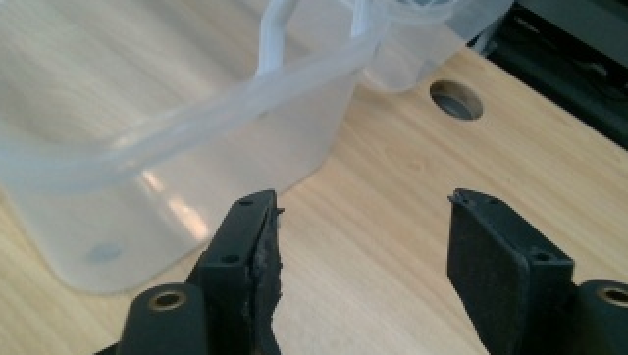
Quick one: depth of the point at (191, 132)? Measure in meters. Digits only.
0.152
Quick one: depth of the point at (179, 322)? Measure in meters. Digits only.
0.063
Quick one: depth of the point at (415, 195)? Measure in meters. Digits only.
0.281
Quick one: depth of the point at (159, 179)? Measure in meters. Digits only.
0.175
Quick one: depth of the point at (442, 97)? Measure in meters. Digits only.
0.364
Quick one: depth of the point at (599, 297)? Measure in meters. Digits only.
0.064
